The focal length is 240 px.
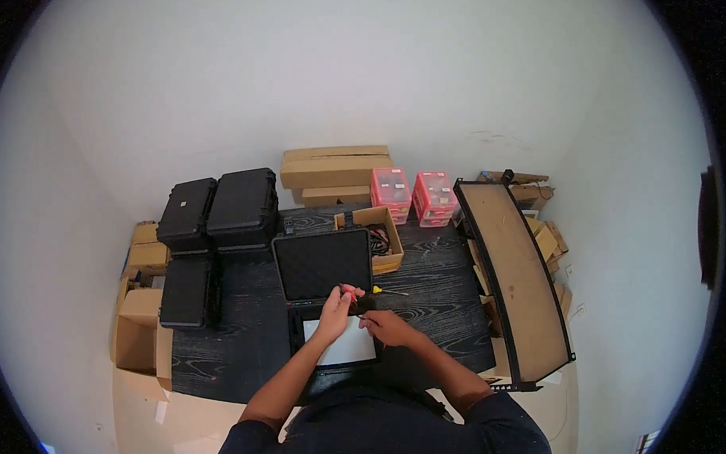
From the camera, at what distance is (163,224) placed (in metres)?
0.688

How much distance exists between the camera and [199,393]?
563mm

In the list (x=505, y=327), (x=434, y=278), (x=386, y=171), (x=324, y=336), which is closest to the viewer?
(x=324, y=336)

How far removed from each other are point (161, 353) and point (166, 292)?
279 millimetres

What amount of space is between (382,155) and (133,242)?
6.698 ft

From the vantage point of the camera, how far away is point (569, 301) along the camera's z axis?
1.400m

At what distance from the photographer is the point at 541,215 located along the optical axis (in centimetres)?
170.0

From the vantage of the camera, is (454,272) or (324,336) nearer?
(324,336)

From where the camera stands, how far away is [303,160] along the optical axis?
1235 mm

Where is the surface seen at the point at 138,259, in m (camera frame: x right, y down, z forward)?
(-1.730, 0.256, 1.265)

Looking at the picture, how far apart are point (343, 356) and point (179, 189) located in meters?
0.863

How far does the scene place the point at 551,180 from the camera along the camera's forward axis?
1.529 meters

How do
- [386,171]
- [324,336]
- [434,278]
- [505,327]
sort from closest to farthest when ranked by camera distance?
[324,336] < [505,327] < [434,278] < [386,171]

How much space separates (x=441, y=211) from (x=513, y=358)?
2.086 ft

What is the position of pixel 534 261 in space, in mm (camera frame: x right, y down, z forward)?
(731, 143, 834)

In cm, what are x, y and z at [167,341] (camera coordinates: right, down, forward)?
(-74.9, 45.0, 63.4)

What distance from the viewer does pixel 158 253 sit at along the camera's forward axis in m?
1.341

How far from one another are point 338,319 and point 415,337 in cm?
17.4

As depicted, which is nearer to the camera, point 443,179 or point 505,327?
point 505,327

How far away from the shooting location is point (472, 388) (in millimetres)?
396

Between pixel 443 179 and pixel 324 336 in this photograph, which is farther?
pixel 443 179

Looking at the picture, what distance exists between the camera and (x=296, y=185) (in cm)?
123.6

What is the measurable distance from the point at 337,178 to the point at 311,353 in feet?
2.960
